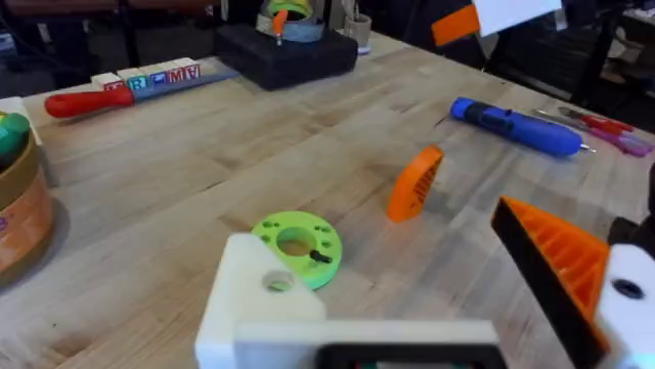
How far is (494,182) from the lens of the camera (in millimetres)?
517

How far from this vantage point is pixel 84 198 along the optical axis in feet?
1.259

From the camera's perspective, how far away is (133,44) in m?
0.766

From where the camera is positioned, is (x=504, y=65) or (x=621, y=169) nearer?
(x=621, y=169)

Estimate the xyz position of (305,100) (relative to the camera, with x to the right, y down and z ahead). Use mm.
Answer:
(-32, -147, 630)

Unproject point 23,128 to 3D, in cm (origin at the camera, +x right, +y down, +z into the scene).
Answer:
(-23.4, -4.6, 28.9)

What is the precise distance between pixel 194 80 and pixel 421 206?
0.423 m

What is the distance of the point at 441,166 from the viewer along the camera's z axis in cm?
53.1

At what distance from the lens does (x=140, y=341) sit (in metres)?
0.277

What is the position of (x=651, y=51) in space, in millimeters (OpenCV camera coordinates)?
(1359, -567, 1550)

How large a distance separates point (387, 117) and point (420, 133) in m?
0.065

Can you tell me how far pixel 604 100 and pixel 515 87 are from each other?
1.131m

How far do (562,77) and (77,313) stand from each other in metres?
1.710

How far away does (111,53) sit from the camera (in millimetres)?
2478

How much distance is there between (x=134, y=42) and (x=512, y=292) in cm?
80.7

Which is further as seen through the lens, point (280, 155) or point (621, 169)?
point (621, 169)

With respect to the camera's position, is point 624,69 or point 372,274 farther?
point 624,69

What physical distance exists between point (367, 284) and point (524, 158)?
386mm

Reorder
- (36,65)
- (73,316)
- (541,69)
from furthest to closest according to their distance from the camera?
(36,65) > (541,69) > (73,316)

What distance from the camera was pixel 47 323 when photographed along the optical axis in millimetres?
278

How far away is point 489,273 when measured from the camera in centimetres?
38.3

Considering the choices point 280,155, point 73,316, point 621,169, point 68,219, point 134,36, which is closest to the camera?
point 73,316

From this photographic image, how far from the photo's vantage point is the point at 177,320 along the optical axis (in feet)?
0.968
